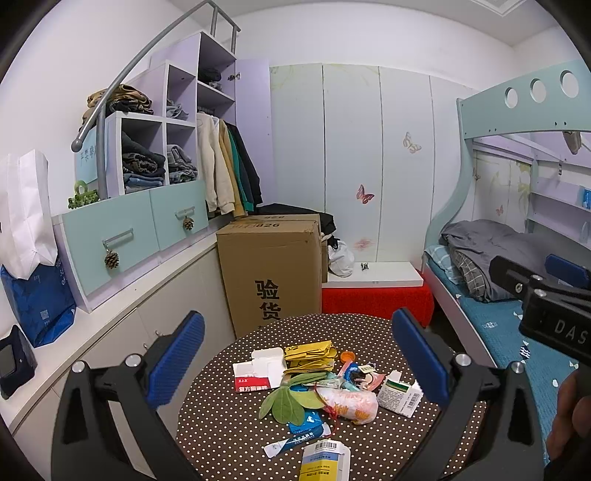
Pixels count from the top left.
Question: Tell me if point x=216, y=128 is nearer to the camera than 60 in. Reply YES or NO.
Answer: YES.

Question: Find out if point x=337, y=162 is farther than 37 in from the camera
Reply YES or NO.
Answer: YES.

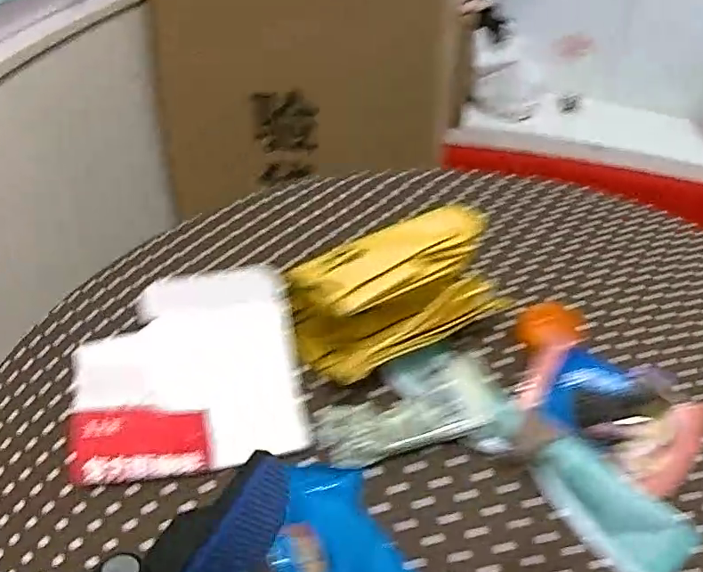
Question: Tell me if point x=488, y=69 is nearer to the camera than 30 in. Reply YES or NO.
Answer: NO.

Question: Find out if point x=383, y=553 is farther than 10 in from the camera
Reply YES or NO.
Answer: NO.

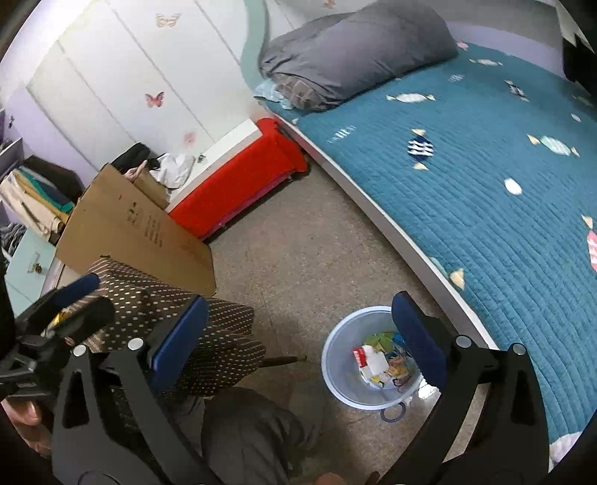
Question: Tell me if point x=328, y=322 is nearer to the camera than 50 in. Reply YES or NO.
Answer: YES.

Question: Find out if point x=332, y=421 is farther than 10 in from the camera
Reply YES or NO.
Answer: YES.

